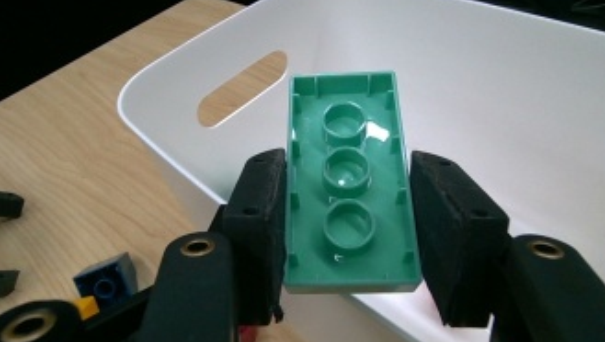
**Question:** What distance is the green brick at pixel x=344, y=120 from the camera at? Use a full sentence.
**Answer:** Looking through the camera, the green brick at pixel x=344, y=120 is about 12.8 centimetres away.

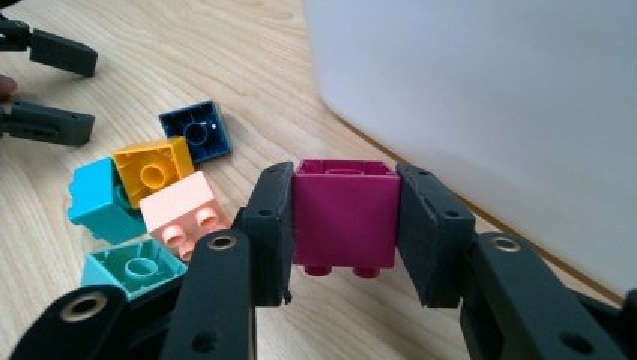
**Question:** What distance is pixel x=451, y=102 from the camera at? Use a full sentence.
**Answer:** Looking through the camera, pixel x=451, y=102 is about 12.2 centimetres away.

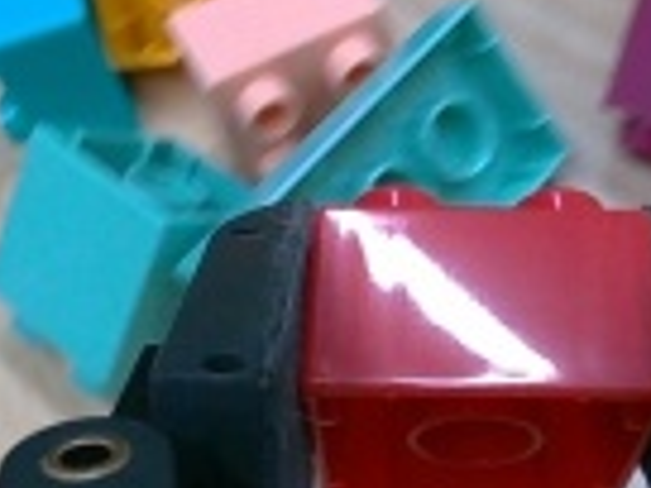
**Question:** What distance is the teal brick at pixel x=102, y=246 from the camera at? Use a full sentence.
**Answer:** Looking through the camera, the teal brick at pixel x=102, y=246 is about 15.5 centimetres away.

